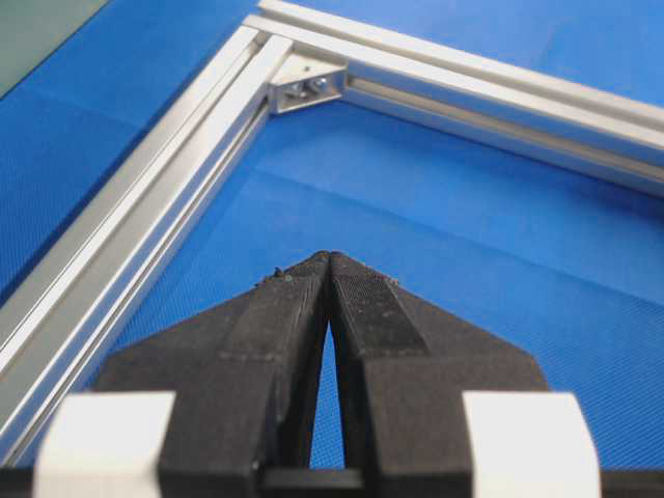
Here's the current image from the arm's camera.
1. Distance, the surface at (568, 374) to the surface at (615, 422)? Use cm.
I'd say 2.4 cm.
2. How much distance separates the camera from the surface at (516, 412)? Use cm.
I'd estimate 6.7 cm.
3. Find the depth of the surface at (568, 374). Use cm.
About 25.1 cm from the camera.
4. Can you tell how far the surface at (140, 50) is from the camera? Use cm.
Around 36.3 cm.
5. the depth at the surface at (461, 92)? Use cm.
It's 31.4 cm away.
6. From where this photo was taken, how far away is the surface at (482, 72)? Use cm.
The camera is 32.1 cm from the surface at (482, 72).
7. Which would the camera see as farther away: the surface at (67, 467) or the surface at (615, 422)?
It's the surface at (615, 422).
